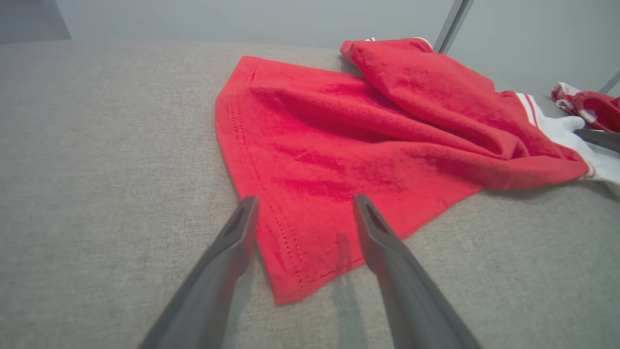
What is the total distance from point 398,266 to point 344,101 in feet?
0.421

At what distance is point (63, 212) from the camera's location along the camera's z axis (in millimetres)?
115

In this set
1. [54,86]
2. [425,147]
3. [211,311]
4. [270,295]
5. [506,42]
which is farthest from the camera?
[506,42]

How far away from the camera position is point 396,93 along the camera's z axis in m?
0.195

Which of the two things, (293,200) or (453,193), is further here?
(453,193)

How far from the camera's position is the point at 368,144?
167mm

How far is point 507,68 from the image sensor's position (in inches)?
30.98

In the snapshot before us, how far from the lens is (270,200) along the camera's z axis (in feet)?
0.431

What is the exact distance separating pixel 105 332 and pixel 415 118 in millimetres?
221

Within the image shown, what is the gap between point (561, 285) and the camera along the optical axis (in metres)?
0.134

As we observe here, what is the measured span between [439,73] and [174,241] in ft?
0.735

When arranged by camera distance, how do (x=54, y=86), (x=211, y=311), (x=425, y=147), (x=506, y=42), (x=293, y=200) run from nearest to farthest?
(x=211, y=311) < (x=293, y=200) < (x=425, y=147) < (x=54, y=86) < (x=506, y=42)

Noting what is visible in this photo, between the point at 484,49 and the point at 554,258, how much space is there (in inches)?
33.06

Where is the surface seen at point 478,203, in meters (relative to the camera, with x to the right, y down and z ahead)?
(0.116, 0.024, 0.161)

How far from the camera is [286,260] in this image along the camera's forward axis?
11.3 cm

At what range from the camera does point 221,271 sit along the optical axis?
0.069m

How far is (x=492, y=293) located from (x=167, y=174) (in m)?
0.191

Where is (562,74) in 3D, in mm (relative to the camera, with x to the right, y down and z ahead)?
(995, -367, 883)

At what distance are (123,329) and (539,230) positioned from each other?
9.43 inches

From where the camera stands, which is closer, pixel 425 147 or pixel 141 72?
pixel 425 147

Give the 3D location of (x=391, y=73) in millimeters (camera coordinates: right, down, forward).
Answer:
(70, -79, 201)

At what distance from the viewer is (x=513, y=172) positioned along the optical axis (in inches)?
6.14
